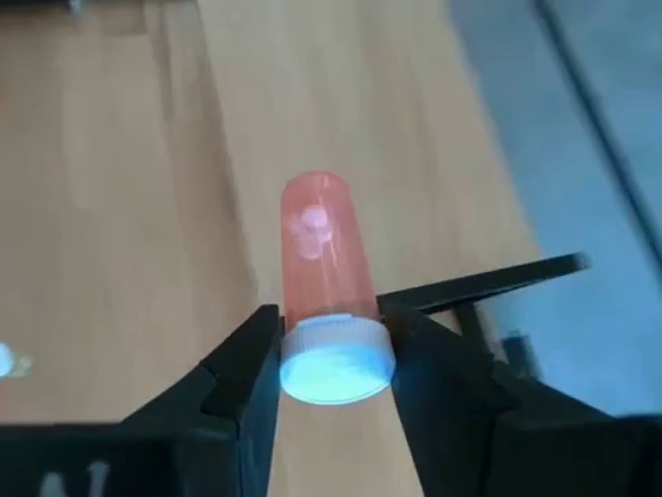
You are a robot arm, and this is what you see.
Question: Checking: how far is the reddish medicine bottle located at column 324, row 256 from my camera right now (cm)?
Answer: Around 11.3 cm

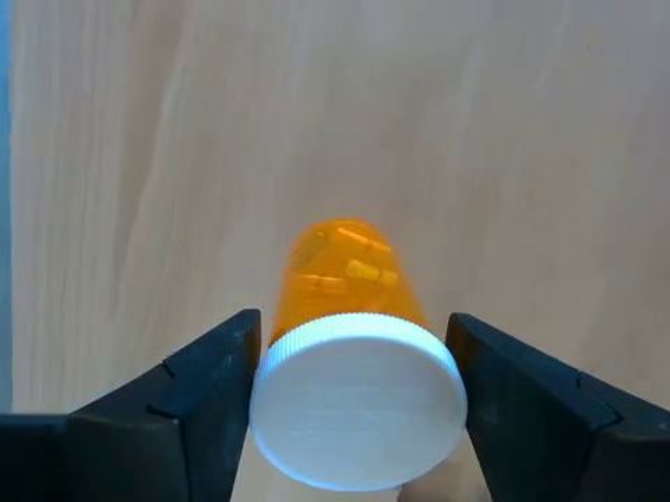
Question: Checking: how far is the spot at column 229, row 119 from my camera right now (cm)?
Answer: Around 17.8 cm

